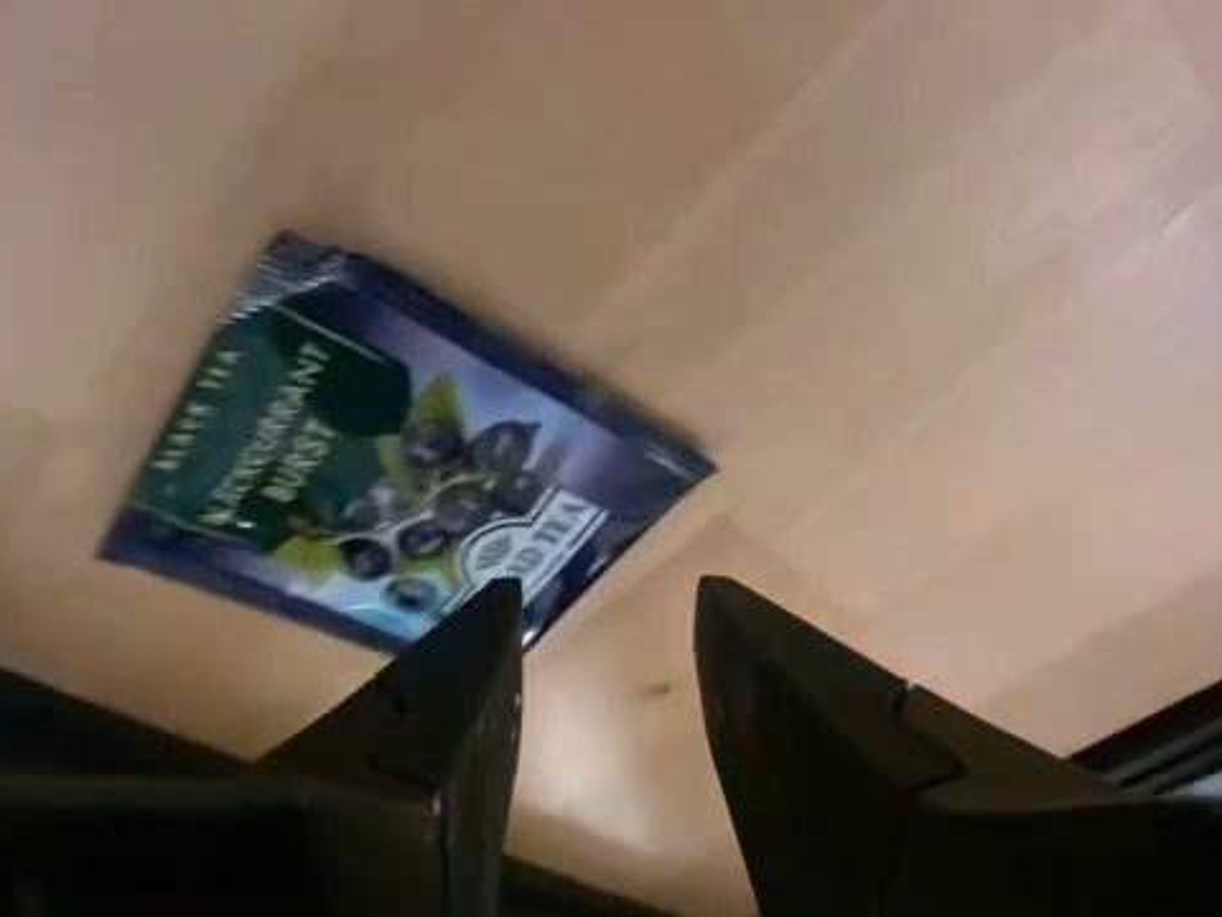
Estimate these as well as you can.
Query: How wide do my fingers need to spread to hold the dark purple tea sachet @ [390, 467] in mm? Answer in a sentence.
Result: A gripper closing on the dark purple tea sachet @ [390, 467] needs an opening of about 75 mm.
